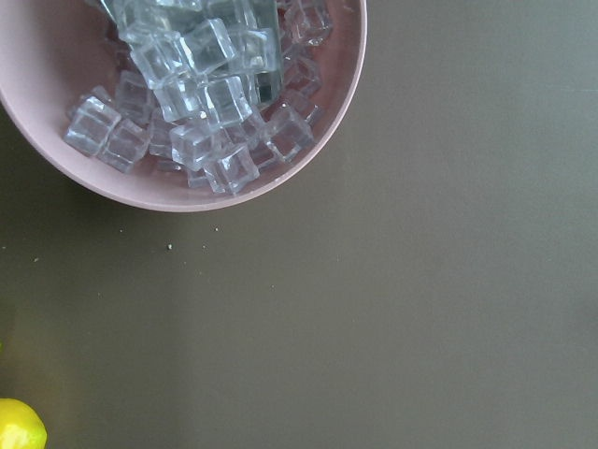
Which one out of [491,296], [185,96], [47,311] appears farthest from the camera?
[491,296]

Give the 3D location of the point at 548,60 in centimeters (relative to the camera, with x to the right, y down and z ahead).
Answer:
(19.5, -12.8, 33.9)

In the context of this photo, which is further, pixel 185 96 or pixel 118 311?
pixel 118 311

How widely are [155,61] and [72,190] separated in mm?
139

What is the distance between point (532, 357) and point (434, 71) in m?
0.246

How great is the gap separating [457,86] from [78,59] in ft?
0.892

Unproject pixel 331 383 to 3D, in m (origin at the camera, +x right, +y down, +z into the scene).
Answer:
(0.025, 0.129, 0.347)

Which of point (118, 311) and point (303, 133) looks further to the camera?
point (118, 311)

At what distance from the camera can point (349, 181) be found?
0.335 meters

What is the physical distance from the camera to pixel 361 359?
348 mm

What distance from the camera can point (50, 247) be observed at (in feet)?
1.058

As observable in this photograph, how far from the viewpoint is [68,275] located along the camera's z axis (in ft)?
1.067

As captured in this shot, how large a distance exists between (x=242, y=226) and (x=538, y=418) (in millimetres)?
295

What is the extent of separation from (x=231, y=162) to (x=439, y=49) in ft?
0.641

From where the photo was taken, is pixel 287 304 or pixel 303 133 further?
pixel 287 304

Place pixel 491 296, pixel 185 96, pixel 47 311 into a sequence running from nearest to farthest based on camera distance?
1. pixel 185 96
2. pixel 47 311
3. pixel 491 296

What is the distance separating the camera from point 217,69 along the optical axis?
235 mm

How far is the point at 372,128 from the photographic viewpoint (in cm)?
33.3

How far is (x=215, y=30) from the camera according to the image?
0.231 meters

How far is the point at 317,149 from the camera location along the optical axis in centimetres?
23.4

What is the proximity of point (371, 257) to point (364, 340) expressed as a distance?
0.067m

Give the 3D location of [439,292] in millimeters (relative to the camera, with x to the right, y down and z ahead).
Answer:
(112, 56, 348)

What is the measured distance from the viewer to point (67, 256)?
1.063 feet
